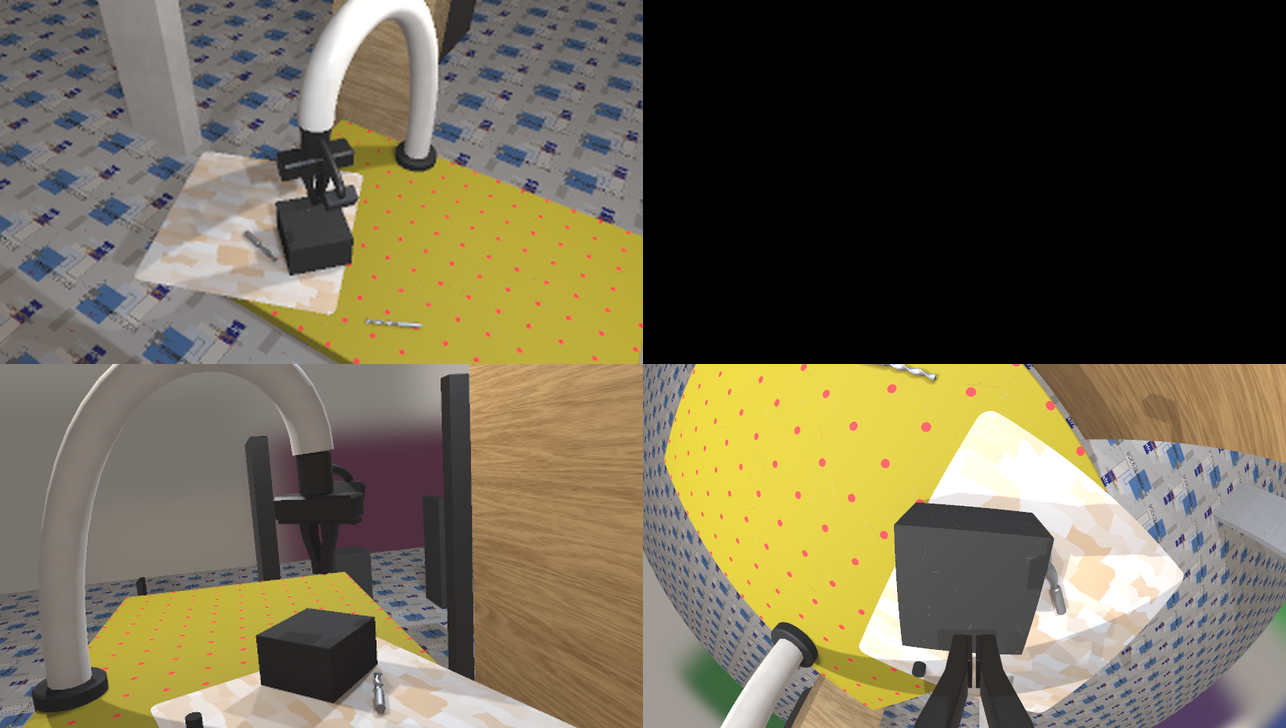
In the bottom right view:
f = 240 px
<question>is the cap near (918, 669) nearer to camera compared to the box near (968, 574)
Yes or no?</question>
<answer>No.</answer>
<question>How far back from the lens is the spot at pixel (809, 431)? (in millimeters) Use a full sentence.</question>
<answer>From where the picture was taken, the spot at pixel (809, 431) is about 198 mm away.</answer>
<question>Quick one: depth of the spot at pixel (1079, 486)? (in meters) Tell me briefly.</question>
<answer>The depth of the spot at pixel (1079, 486) is 0.214 m.</answer>
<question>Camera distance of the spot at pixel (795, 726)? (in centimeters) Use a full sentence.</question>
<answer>The spot at pixel (795, 726) is at a depth of 75.2 cm.</answer>
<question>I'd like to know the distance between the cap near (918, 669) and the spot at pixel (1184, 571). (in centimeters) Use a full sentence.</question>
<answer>The vector from the cap near (918, 669) to the spot at pixel (1184, 571) has a length of 176.5 cm.</answer>
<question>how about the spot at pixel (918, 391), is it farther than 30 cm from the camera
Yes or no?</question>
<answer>No.</answer>
